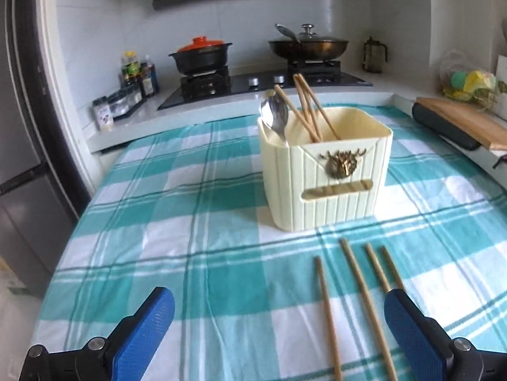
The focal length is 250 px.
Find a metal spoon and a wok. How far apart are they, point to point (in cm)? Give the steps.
Metal spoon: pixel (274, 111), depth ≈ 33.6 cm
Wok: pixel (312, 47), depth ≈ 74.0 cm
Gap in the image plane ≈ 46.7 cm
Depth gap = 74.0 - 33.6 = 40.4 cm
Distance = sqrt(gap in the image plane^2 + depth gap^2) = sqrt(46.7^2 + 40.4^2) = 61.7 cm
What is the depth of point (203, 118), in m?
0.68
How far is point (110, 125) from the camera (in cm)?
67.2
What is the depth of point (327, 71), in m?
0.85
